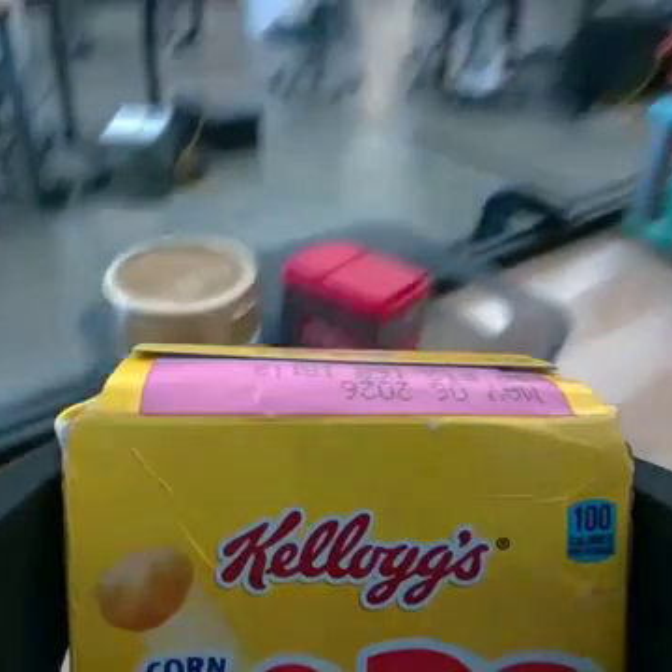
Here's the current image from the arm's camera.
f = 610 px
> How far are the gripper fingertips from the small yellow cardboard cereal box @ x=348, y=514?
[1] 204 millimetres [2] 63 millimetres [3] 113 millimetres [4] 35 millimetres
4
